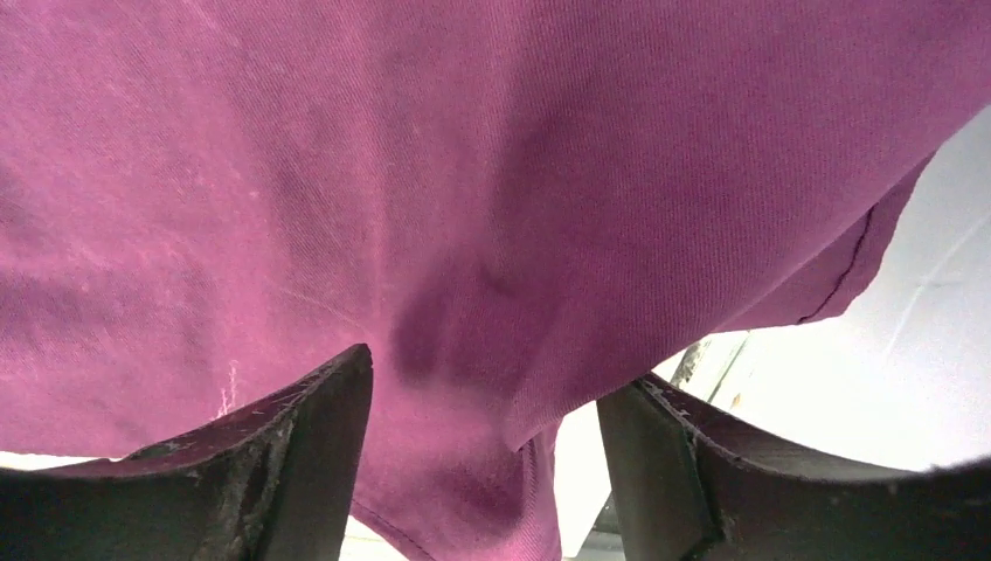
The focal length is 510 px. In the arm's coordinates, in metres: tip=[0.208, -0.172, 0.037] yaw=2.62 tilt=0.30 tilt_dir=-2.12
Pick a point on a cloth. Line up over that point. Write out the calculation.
Cloth: pixel (518, 189)
Where the gripper would land: (482, 353)
Error right in the image ≈ 0.010 m
Error up in the image ≈ 0.049 m
Image right, in the arm's axes = (cos(yaw), sin(yaw)) = (cos(2.62), sin(2.62)) = (-0.867, 0.498)
Image up, in the arm's axes = (-sin(yaw), cos(yaw)) = (-0.498, -0.867)
Move = error right × image right + error up × image up = 0.010 × (-0.867, 0.498) + 0.049 × (-0.498, -0.867) = (-0.033, -0.038) m
New position = tip + move = (0.208, -0.172) + (-0.033, -0.038) = (0.175, -0.210) m
Distance to move = √((-0.033)² + (-0.038)²) = 0.050 m
Lined up before moving (within 0.02 m)? 0.050 ≥ 0.02, so no
